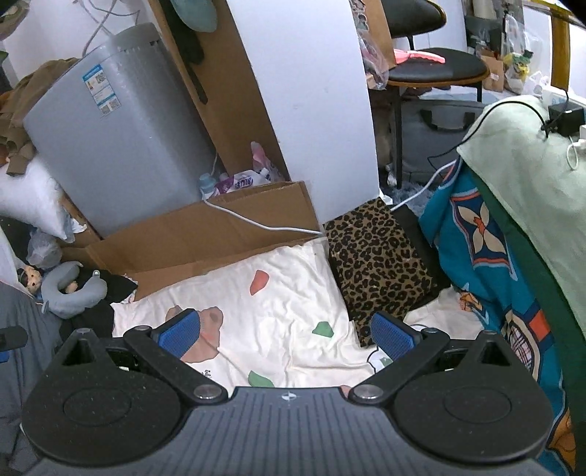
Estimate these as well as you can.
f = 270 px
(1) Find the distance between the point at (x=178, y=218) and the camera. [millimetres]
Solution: roughly 794 millimetres
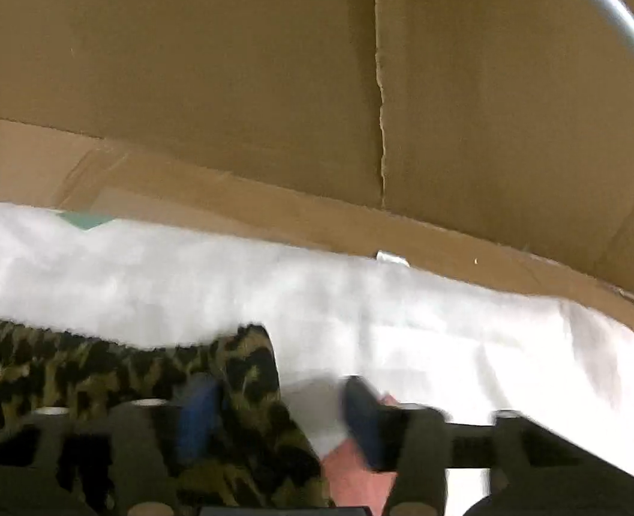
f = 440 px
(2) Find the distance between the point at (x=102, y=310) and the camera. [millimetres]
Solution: roughly 195 millimetres
